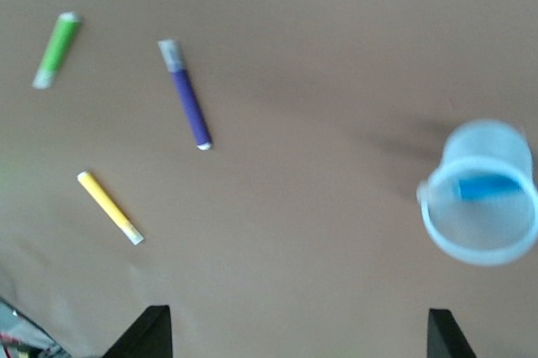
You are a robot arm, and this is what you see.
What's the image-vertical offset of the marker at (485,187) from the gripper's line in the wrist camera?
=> Looks like 0.8 centimeters up.
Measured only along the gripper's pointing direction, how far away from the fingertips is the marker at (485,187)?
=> 23.3 centimeters or so.
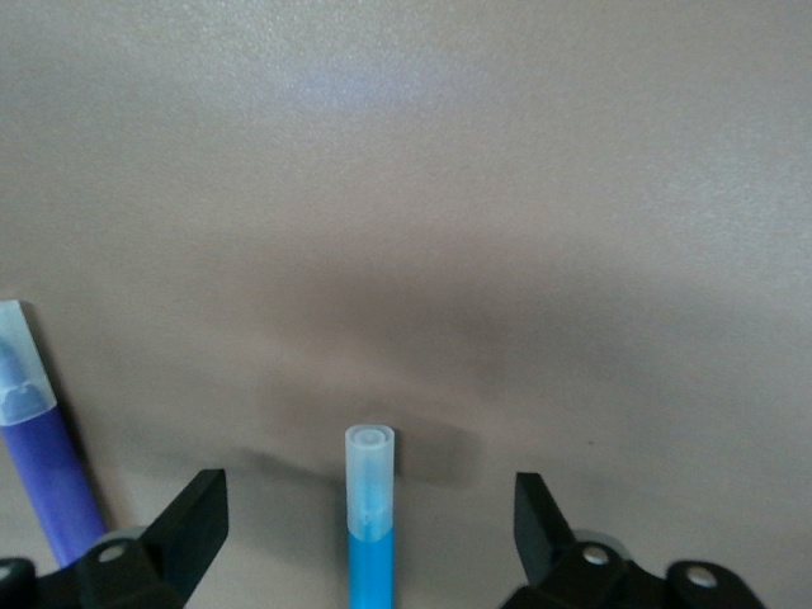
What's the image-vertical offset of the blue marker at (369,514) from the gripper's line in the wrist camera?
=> Looks like 0.8 centimeters down.
